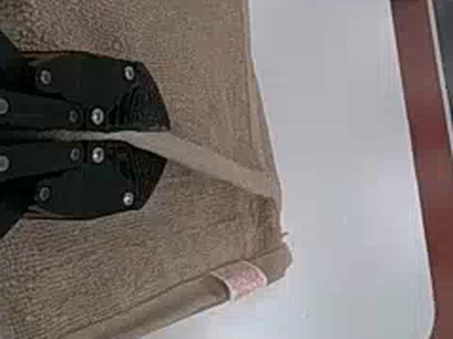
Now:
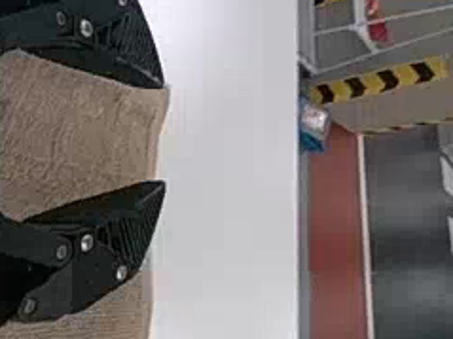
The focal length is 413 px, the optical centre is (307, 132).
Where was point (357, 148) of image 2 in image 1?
[427, 13]
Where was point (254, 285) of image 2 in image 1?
[355, 39]
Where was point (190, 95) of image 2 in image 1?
out of view
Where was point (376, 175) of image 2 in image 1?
[449, 38]
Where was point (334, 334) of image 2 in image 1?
[424, 190]
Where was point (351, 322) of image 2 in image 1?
[439, 180]
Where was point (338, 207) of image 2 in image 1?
[413, 73]
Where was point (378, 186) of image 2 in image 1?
out of view
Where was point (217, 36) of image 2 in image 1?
out of view
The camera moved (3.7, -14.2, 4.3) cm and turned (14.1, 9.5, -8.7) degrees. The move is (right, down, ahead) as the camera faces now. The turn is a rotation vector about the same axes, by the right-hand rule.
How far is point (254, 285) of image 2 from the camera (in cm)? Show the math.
Same point in image 1: (355, 39)
Lens distortion: small
With the camera's turn undone = (355, 39) rotated by (-14.1, -9.5, 8.7) degrees = (291, 145)
Disparity in y = 145 - 285 = -140 px
Pixels from centre = 145 - 132 = 13 px
Depth = (focal length * move down - pixels from centre * move ahead) / disparity = (413 * (-14.2) - 13 * 4.3) / (-140) = (-5864.6 - 55.9) / (-140) = -5920.5 / (-140) = 42.3 cm
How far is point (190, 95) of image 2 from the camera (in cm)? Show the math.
Same point in image 1: out of view, so can't triangulate
Depth ≈ 38.8 cm
